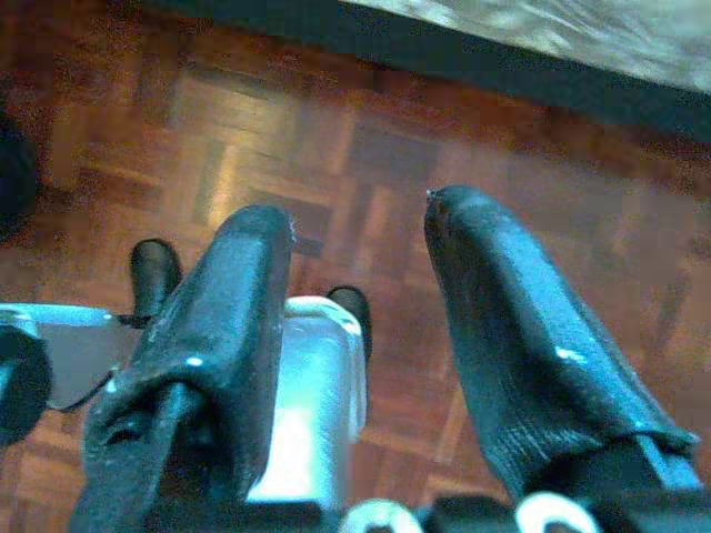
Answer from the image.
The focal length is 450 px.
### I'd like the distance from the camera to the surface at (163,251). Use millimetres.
661 millimetres.

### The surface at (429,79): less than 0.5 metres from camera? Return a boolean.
False

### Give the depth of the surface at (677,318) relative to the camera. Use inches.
27.3 inches.

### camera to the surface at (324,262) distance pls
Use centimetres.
68.0 centimetres.

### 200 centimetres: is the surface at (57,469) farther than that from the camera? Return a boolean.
False

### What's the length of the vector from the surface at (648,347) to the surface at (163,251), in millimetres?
763 millimetres.

